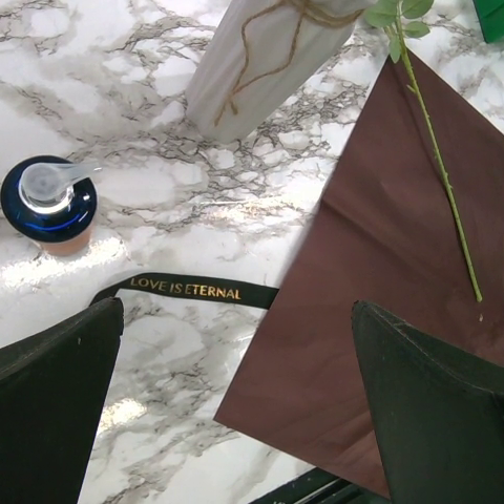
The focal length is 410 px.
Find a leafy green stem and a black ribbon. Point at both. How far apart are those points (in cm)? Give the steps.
Leafy green stem: pixel (414, 88), depth ~ 54.0 cm
Black ribbon: pixel (164, 284), depth ~ 40.7 cm
Gap in the image plane ~ 39.1 cm
Depth gap = 54.0 - 40.7 = 13.3 cm
Distance = sqrt(gap in the image plane**2 + depth gap**2) = sqrt(39.1**2 + 13.3**2) = 41.3 cm
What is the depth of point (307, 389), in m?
0.47
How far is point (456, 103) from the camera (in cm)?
58.1
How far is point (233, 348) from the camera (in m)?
0.43
